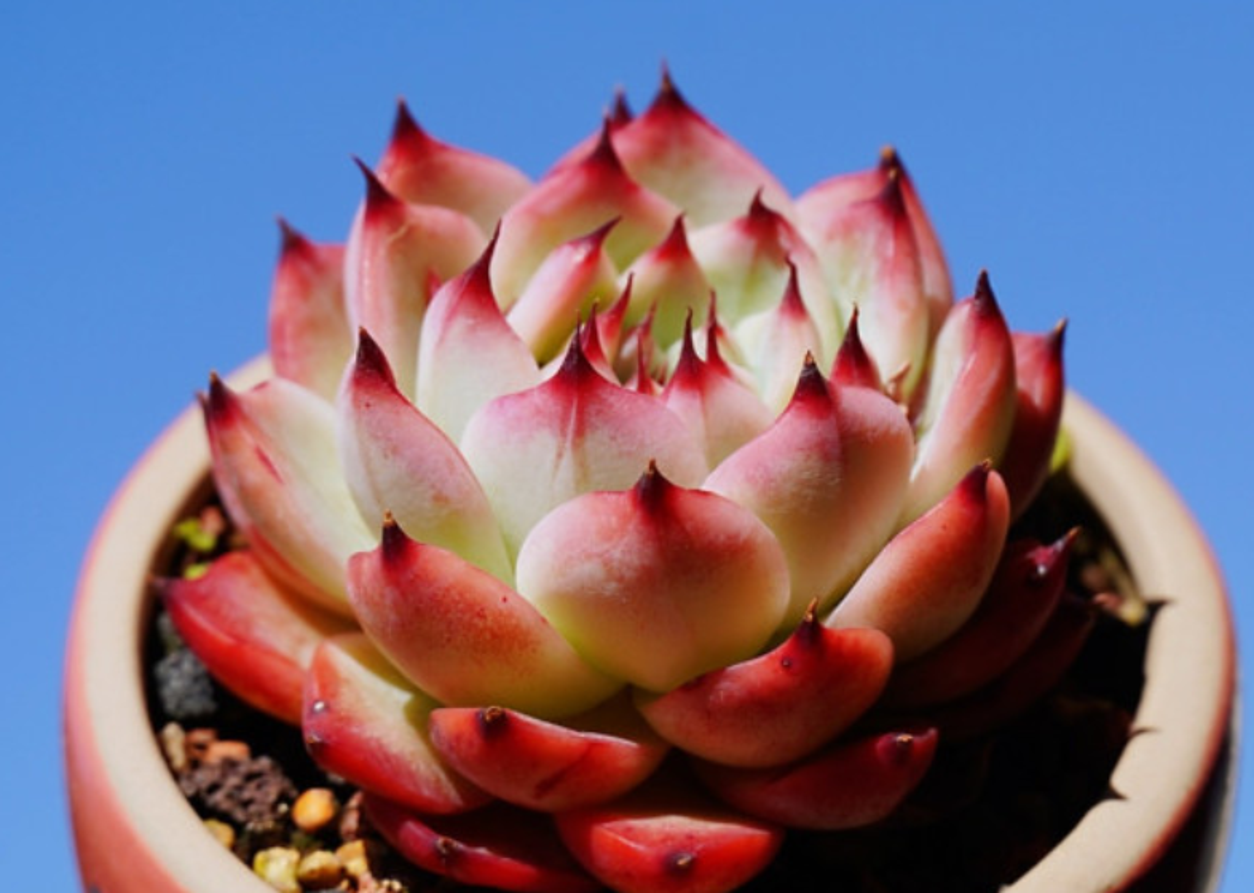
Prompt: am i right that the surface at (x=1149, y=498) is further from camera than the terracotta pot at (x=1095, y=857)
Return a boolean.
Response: True

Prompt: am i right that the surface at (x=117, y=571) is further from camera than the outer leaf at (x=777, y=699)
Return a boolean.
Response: True

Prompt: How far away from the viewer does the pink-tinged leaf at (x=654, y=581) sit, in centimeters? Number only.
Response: 21.2

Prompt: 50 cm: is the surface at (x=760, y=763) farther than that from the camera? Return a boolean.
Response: False

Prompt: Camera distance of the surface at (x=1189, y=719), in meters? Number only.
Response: 0.239

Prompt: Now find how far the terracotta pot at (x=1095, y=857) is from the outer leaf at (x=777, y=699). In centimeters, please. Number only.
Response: 3.1

